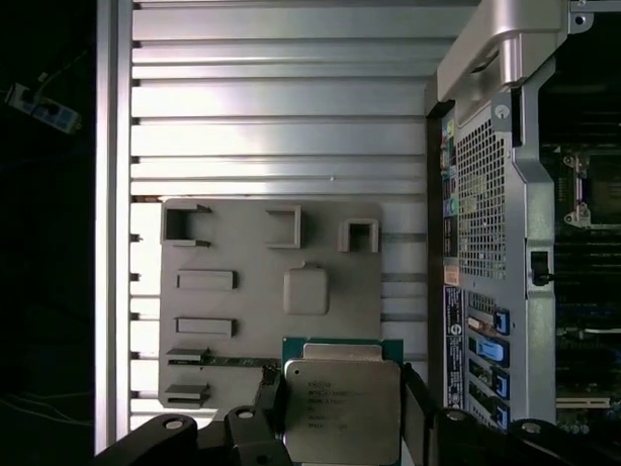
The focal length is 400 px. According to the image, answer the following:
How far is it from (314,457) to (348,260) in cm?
25.7

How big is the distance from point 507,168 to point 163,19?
1.201ft

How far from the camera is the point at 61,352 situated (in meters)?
1.225

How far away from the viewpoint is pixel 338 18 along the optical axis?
16.05 inches

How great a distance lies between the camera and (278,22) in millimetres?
410

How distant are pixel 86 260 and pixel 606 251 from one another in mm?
1294

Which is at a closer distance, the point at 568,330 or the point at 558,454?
the point at 558,454

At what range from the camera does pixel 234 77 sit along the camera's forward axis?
410 millimetres

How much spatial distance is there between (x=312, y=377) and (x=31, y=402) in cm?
146.9

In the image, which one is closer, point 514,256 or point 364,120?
point 514,256

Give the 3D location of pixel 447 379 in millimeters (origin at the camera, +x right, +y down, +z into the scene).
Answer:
(130, 139, 375)

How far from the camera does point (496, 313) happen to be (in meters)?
0.258

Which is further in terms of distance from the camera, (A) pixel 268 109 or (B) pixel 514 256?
(A) pixel 268 109

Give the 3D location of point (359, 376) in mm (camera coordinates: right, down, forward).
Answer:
(18, 53, 146)

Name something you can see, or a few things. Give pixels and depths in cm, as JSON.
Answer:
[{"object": "open computer case", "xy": [497, 195], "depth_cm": 26.7}, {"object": "grey fixture plate", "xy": [269, 297], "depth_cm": 39.3}, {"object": "cpu", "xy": [343, 408], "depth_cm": 14.5}, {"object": "ribbed aluminium counter", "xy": [279, 96], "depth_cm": 40.7}]

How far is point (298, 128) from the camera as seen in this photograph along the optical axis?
40.5 centimetres

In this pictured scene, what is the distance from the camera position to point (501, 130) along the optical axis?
0.246 meters

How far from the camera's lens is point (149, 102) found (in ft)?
1.351
